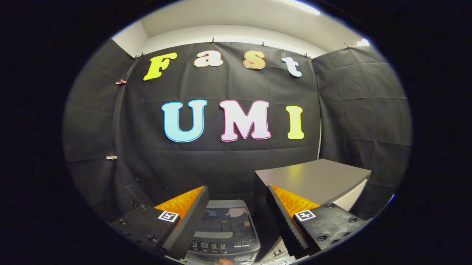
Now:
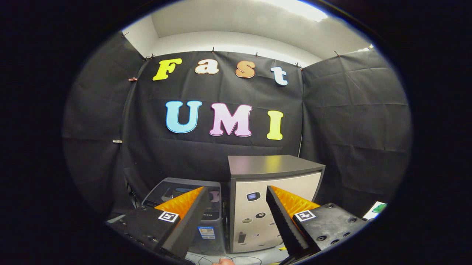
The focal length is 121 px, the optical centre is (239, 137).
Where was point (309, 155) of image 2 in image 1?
[331, 153]
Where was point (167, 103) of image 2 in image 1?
[163, 106]
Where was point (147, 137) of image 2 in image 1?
[144, 150]
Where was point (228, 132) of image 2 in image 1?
[244, 136]
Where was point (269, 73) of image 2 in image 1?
[280, 63]
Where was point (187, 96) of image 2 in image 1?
[187, 95]
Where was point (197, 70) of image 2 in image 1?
[196, 63]
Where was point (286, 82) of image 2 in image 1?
[300, 73]
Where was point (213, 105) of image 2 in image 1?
[221, 103]
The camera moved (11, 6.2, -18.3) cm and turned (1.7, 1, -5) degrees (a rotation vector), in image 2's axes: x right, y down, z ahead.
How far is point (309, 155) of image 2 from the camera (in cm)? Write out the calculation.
In image 1: (331, 153)
Lens distortion: too large to triangulate
Depth ≈ 103.1 cm
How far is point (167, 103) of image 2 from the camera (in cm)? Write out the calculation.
In image 1: (163, 106)
Lens distortion: too large to triangulate
Depth ≈ 88.7 cm
